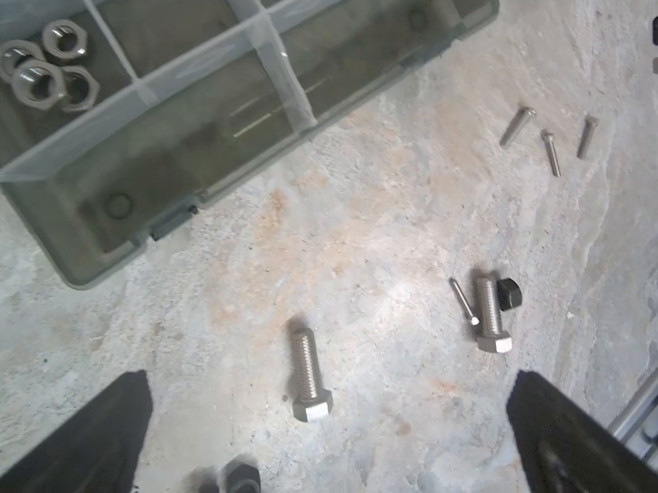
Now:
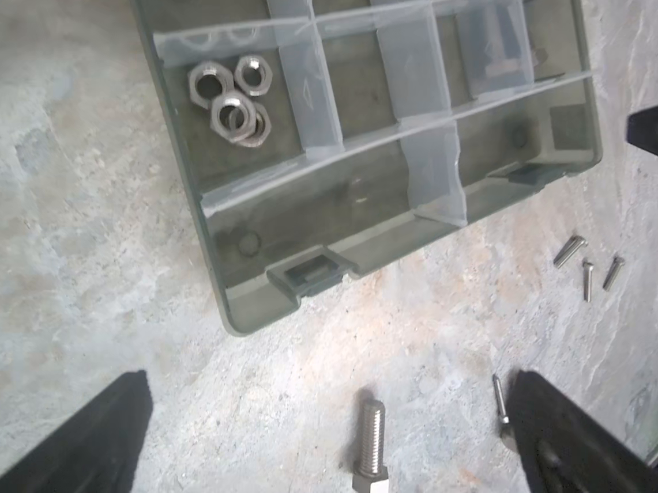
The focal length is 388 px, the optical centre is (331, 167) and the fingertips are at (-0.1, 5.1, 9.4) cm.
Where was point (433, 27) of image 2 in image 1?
out of view
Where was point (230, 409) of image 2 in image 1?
[146, 364]
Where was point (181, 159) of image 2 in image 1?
out of view
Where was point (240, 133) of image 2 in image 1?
[50, 99]
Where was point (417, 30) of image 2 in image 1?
out of view
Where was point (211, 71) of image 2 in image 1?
[16, 49]
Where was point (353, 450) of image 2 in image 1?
[294, 381]
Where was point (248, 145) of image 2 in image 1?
[78, 109]
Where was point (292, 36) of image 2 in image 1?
out of view
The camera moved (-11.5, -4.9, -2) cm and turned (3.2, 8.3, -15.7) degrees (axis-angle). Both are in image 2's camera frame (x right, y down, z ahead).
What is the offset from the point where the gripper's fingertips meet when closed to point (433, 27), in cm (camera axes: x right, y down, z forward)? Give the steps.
Match in image 1: out of view, so can't triangulate
Depth ~ 21.9 cm
Right of the camera ~ 5.8 cm
Down from the camera ~ -7.4 cm
Offset = (right, down, depth) - fingertips = (5.8, -7.4, 21.9) - (-0.1, 5.1, 9.4) = (5.9, -12.5, 12.5) cm
Between the fingers? no
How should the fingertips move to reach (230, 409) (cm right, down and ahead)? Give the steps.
Match in image 1: (146, 364)
Lens distortion: small
Corrected for the turn = (146, 364) rotated by (-3.2, -8.3, 15.7) degrees = (7, 339)
Parallax in x = 7 - 230 = -223 px
Pixels from centre = 7 - 331 = -324 px
Depth = (focal length * move right - pixels from centre * move ahead) / parallax = (388 * (-11.5) - (-324) * (-2)) / (-223) = (-4462 - 648) / (-223) = -5110 / (-223) = 22.9 cm
Right of the camera ~ -5.9 cm
Down from the camera ~ 13.3 cm
Offset = (right, down, depth) - fingertips = (-5.9, 13.3, 22.9) - (-0.1, 5.1, 9.4) = (-5.8, 8.2, 13.5) cm
Between the fingers? no
